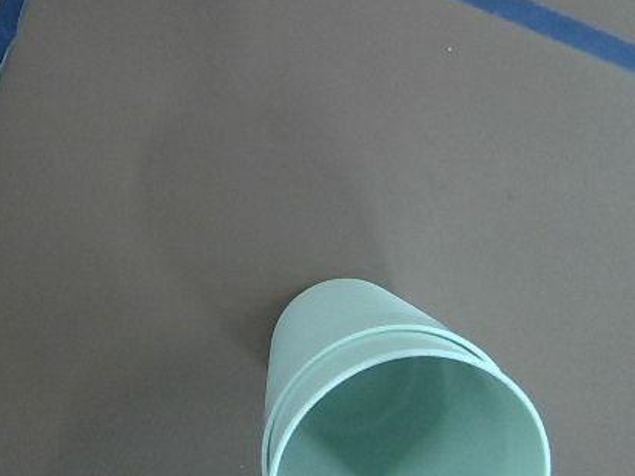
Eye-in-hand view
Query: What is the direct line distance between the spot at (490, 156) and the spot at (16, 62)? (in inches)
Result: About 7.1 in.
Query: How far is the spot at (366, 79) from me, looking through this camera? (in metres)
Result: Estimated at 0.268 m.
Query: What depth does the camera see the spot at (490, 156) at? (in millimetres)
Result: 282 mm from the camera.
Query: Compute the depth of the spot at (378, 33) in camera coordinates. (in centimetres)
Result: The spot at (378, 33) sits about 26.4 cm away.
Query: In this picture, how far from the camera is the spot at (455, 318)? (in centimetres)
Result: Approximately 29.5 cm.
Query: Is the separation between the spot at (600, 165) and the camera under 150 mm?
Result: No.
